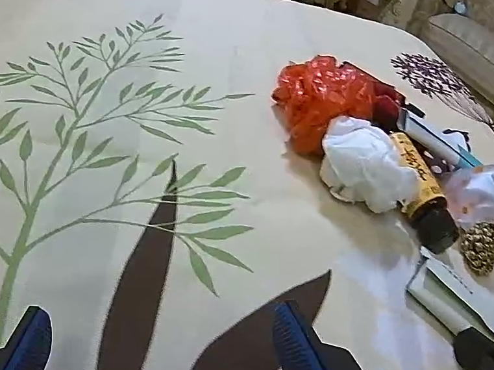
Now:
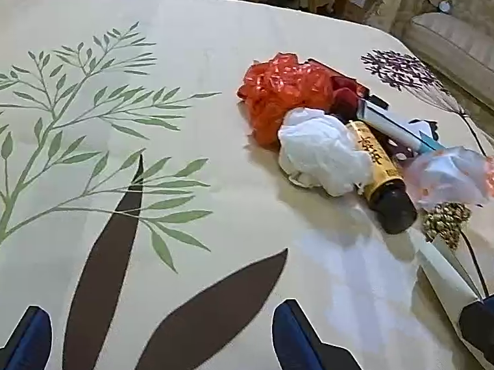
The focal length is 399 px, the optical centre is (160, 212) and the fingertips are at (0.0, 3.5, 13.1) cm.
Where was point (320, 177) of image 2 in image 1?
[364, 192]
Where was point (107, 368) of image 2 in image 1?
out of view
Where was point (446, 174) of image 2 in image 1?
[486, 192]
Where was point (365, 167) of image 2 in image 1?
[411, 184]
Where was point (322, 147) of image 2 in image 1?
[370, 161]
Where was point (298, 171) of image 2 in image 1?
[342, 185]
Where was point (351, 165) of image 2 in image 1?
[398, 182]
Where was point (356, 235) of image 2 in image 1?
[398, 255]
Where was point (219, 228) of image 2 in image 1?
[260, 246]
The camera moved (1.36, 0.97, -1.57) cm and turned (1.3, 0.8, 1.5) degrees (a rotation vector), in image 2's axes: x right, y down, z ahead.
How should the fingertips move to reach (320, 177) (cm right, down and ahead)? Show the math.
Match in image 1: (364, 192)
Lens distortion: too large to triangulate
Depth by eye ≈ 18.9 cm
Right of the camera ≈ 8.0 cm
Down from the camera ≈ -1.7 cm
From the fingertips = (right, down, depth) - fingertips = (8.0, -1.7, 18.9) - (0.0, 3.5, 13.1) = (8.0, -5.2, 5.8) cm
Between the fingers? no
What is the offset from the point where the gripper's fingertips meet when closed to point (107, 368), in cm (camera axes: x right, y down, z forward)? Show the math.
Match in image 1: out of view, so can't triangulate
Depth by eye ≈ 13.5 cm
Right of the camera ≈ -1.9 cm
Down from the camera ≈ 5.6 cm
From the fingertips = (right, down, depth) - fingertips = (-1.9, 5.6, 13.5) - (0.0, 3.5, 13.1) = (-1.9, 2.1, 0.4) cm
Between the fingers? no
